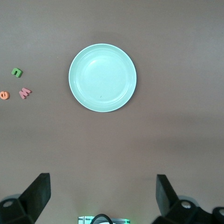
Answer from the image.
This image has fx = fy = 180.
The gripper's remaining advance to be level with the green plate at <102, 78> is 40.3 centimetres.
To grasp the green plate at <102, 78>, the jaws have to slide left.
